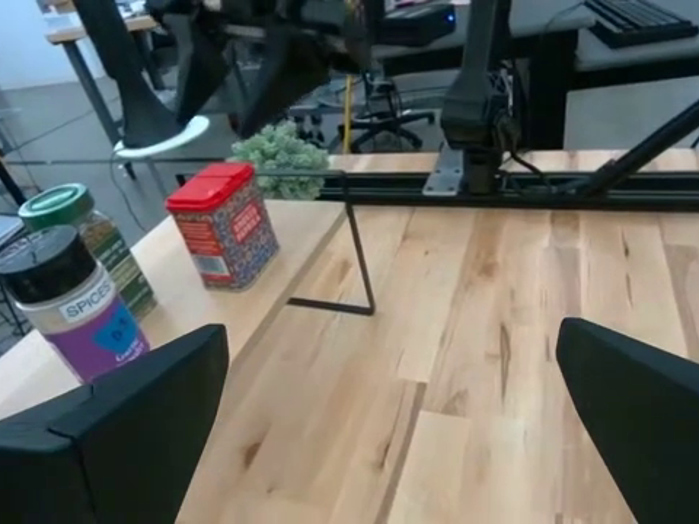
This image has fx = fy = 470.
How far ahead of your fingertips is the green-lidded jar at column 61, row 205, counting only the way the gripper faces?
202 mm
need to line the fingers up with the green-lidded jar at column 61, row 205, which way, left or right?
left
